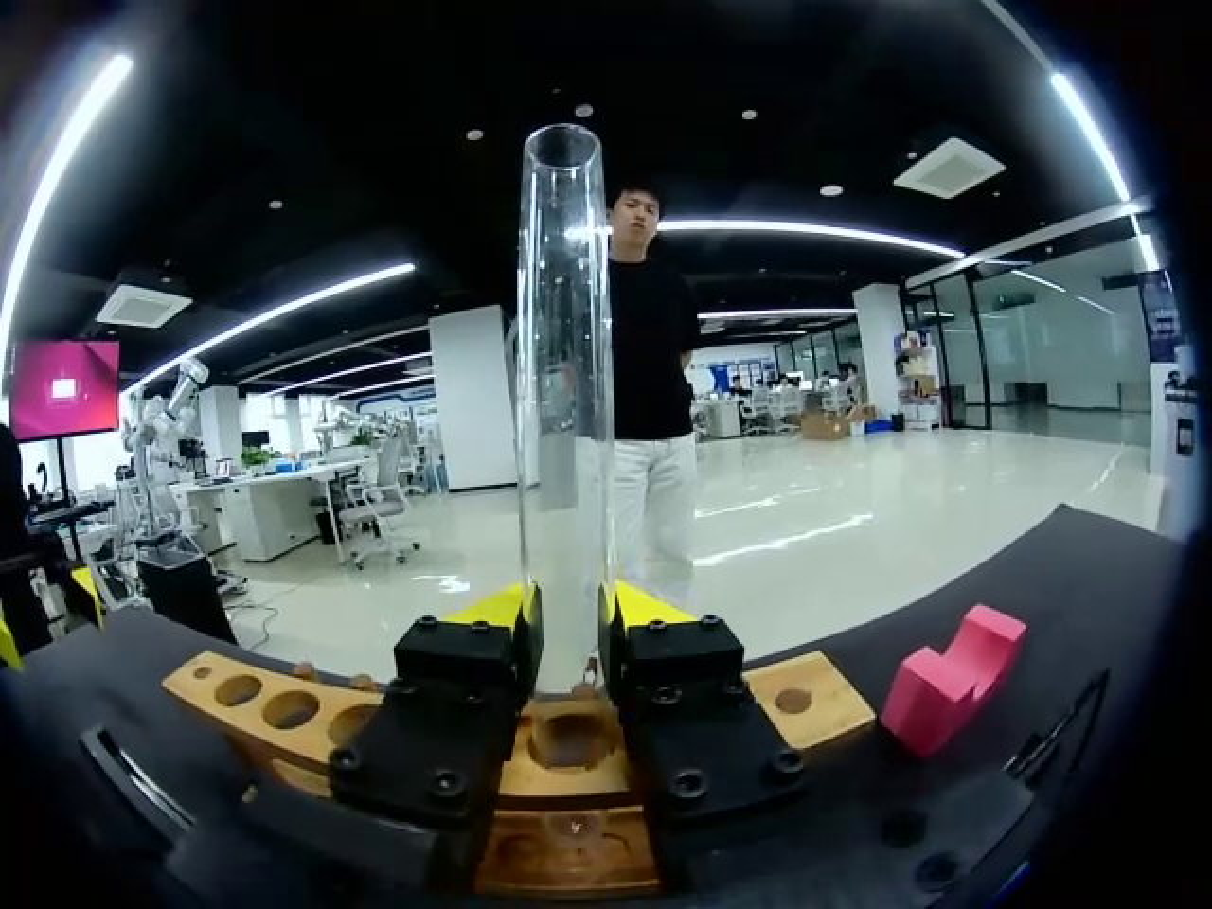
> I need the width of the tube located at (565, 377). Report lengths in mm.
about 21 millimetres
